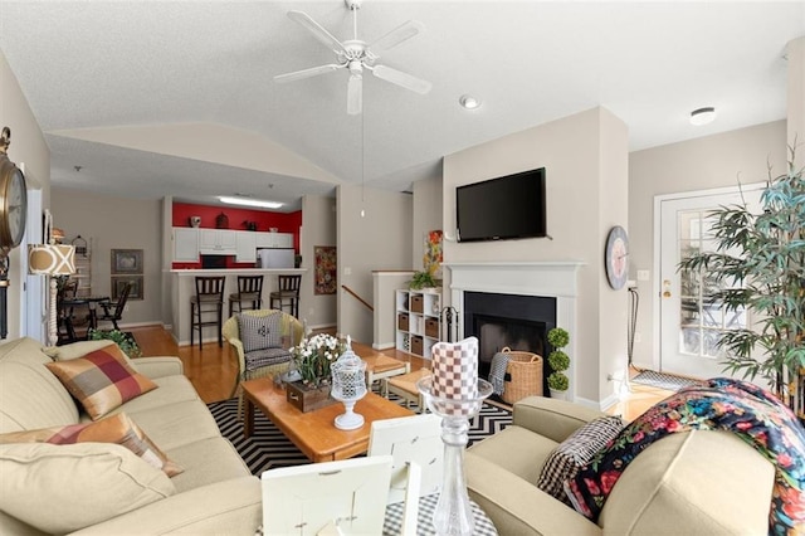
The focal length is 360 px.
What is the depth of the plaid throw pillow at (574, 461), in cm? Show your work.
Edge pixels: (608, 415), (550, 495)
Actual size ≈ 31.7 cm
Size in pixels = sqrt((608 - 550)^2 + (495 - 415)^2) = 99 px
Depth = focal length * actual size / size in pixels = 360 * 31.7 / 99 = 115.3 cm
